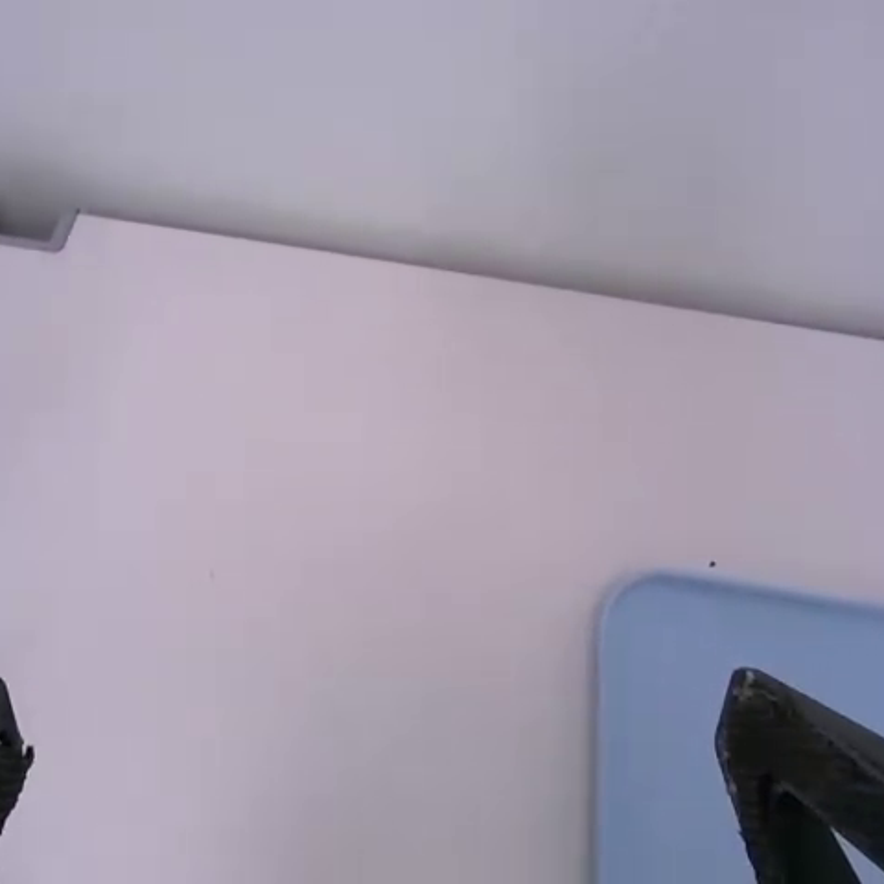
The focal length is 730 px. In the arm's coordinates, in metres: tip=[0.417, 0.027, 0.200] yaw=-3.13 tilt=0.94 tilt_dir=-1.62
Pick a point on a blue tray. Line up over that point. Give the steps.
Blue tray: pixel (676, 634)
Going straight down, the gripper lands at: (331, 792)
Gap right in the image ≈ 0.165 m
Gap up in the image ≈ 0.068 m
Image right, in the arm's axes = (cos(yaw), sin(yaw)) = (cos(-3.13), sin(-3.13)) = (-1.000, -0.012)
Image up, in the arm's axes = (-sin(yaw), cos(yaw)) = (0.012, -1.000)
Move = gap right × image right + gap up × image up = 0.165 × (-1.000, -0.012) + 0.068 × (0.012, -1.000) = (-0.164, -0.070) m
Goal = tip + move = (0.417, 0.027) + (-0.164, -0.070) = (0.253, -0.043) m
Distance to move = √((-0.164)² + (-0.070)²) = 0.178 m
Lined up before the move (within 0.02 m)? 0.178 ≥ 0.02, so no
